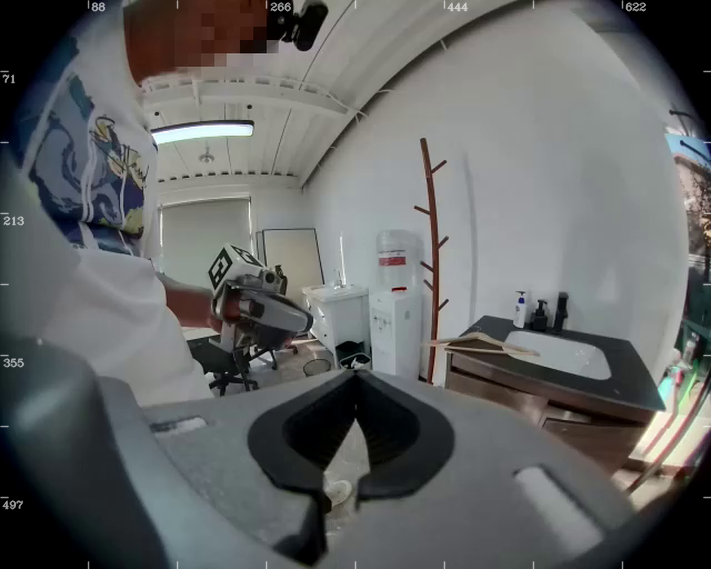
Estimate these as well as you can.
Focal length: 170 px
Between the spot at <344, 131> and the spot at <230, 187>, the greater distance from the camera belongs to the spot at <230, 187>.
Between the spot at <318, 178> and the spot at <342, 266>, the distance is 173 cm.
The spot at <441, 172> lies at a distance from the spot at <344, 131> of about 172 cm.
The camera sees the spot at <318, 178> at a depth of 263 cm.
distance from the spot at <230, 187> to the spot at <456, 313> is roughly 399 cm
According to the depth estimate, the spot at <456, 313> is 98 cm from the camera.
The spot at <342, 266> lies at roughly 228 cm from the camera.
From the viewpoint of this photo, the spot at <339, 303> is 166 cm away.
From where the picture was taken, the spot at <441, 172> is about 90 cm away.
